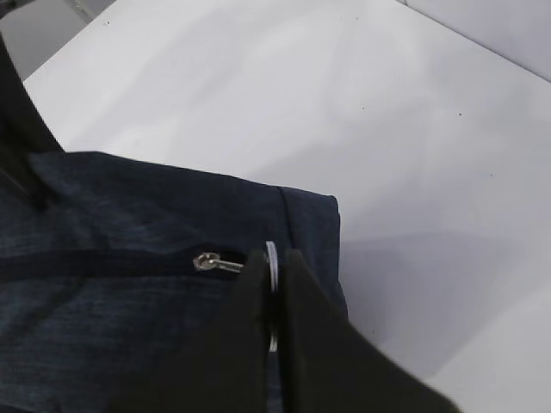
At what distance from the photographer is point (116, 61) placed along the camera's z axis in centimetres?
60.2

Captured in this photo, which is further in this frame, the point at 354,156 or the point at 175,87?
the point at 175,87

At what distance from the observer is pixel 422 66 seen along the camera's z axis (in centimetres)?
36.6

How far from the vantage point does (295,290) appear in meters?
0.09

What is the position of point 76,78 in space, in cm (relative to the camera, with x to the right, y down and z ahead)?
(-29.8, -16.6, 63.1)

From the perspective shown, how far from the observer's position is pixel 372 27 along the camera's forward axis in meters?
0.41

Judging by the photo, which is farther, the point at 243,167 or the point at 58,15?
the point at 58,15

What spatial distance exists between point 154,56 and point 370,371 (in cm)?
56.9

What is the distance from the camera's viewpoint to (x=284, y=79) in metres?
0.43

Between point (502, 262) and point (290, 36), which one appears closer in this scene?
point (502, 262)

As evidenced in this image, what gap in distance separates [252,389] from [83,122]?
57.8 cm

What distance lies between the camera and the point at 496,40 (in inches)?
13.01

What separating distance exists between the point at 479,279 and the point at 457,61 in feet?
0.61

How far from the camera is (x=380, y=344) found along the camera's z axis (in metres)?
0.28

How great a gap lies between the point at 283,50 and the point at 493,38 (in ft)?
0.68

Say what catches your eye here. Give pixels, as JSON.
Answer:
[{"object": "ring", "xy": [273, 262]}, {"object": "zipper slider", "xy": [206, 261]}]

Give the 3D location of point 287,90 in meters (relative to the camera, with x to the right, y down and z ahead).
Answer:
(0.010, -0.101, 0.426)

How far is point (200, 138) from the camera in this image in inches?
17.66
